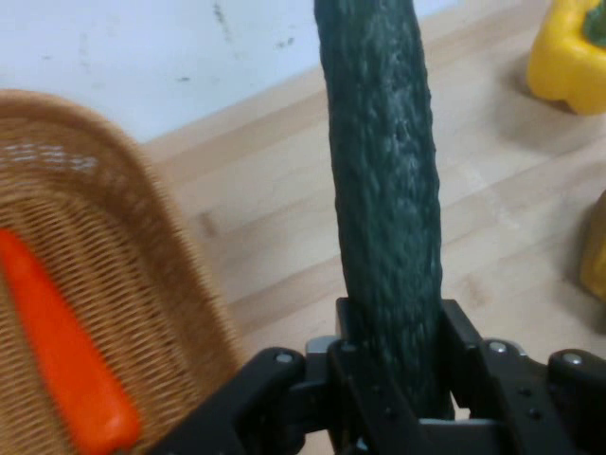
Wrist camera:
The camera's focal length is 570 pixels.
### How far off is the spot at pixel (270, 422) from whoever took this picture? Tell me briefly.
Around 12.6 cm.

### Give the pixel coordinates of an orange-red carrot.
(66, 355)

